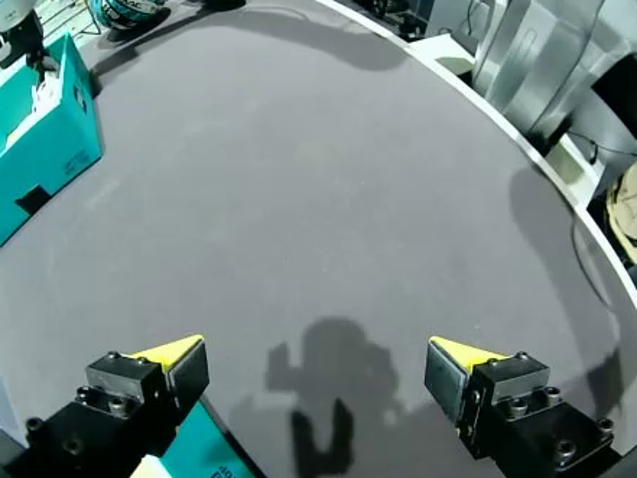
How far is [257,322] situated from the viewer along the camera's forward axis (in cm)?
32.3

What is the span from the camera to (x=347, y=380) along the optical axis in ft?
0.985

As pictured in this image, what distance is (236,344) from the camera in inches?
12.30

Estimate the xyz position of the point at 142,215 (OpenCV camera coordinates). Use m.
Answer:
(-0.241, -0.030, 0.369)

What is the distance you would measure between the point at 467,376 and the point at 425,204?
33.4 cm

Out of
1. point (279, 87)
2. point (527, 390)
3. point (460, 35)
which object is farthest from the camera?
point (460, 35)

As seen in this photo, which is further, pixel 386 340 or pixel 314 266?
pixel 314 266

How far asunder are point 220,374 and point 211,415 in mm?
49

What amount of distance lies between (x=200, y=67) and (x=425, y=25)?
1.965 metres

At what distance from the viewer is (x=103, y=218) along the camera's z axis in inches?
14.39

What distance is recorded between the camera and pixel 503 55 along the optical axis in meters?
0.589

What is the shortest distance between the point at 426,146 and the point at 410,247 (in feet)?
0.561

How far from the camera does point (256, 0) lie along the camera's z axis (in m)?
0.628

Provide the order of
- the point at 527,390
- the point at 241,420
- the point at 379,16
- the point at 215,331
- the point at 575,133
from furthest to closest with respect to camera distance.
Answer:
the point at 379,16 → the point at 575,133 → the point at 215,331 → the point at 241,420 → the point at 527,390

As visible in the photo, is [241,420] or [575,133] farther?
[575,133]

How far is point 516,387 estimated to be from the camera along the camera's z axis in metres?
0.064

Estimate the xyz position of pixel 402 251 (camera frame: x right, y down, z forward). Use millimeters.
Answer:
(101, 16, 359)

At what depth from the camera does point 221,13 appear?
0.597m

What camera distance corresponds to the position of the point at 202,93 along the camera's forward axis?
462mm

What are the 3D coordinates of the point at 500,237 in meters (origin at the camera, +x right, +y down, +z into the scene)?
(0.251, -0.001, 0.370)

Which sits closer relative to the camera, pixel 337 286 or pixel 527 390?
pixel 527 390

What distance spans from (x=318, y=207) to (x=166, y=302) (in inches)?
8.67

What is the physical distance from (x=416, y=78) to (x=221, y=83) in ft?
1.174
